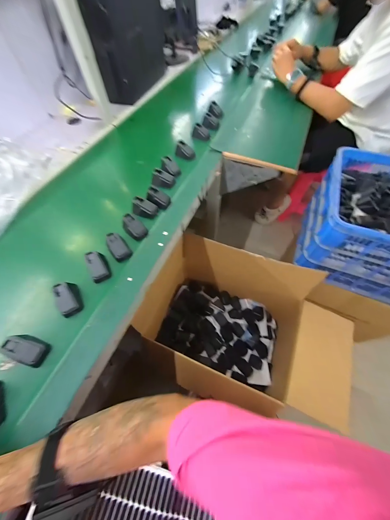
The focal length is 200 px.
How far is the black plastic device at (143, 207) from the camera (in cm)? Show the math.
Opposite edges: (132, 203), (158, 213)
Actual span: about 7.5 cm
Apparent span = sqrt((158 - 132)^2 + (213 - 203)^2) = 28 px
Distance = focal length * actual span / apparent span = 200 * 7.5 / 28 = 53.6 cm
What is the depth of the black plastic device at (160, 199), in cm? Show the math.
Opposite edges: (148, 189), (169, 205)
Actual span: about 7.4 cm
Apparent span = sqrt((169 - 148)^2 + (205 - 189)^2) = 26 px
Distance = focal length * actual span / apparent span = 200 * 7.4 / 26 = 56.9 cm
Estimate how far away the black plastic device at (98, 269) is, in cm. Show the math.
Opposite edges: (92, 251), (104, 281)
Actual span: about 7.3 cm
Apparent span = sqrt((104 - 92)^2 + (281 - 251)^2) = 32 px
Distance = focal length * actual span / apparent span = 200 * 7.3 / 32 = 45.6 cm
